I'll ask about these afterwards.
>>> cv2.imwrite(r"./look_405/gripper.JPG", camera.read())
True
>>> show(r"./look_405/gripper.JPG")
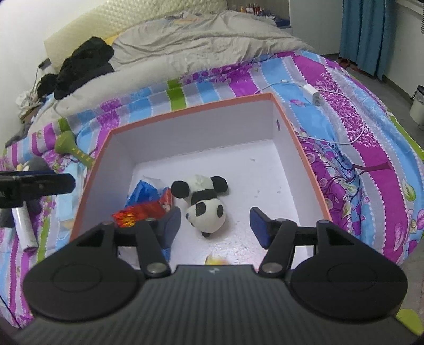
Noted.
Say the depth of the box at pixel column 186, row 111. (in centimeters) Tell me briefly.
Estimated at 35.2 centimetres.

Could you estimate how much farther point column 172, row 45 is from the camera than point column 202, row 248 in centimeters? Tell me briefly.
Point column 172, row 45 sits 48.2 centimetres further back.

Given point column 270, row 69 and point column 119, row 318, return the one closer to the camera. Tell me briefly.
Should be point column 119, row 318.

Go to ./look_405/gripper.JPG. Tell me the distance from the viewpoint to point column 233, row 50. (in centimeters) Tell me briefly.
Maybe 63.7 centimetres.

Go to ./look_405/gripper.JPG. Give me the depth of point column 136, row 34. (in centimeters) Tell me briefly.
Its depth is about 82.8 centimetres.

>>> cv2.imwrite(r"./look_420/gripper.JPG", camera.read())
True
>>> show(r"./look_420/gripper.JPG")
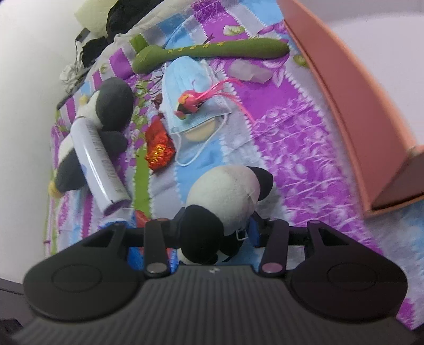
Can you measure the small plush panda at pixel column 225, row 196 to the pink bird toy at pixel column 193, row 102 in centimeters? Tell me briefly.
The distance is about 16.7 centimetres.

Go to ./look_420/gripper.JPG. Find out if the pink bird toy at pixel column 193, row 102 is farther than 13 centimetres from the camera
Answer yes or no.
Yes

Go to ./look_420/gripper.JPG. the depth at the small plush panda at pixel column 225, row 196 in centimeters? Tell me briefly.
That's 11.7 centimetres.

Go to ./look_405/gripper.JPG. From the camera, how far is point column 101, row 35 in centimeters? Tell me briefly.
Maybe 129.5 centimetres.

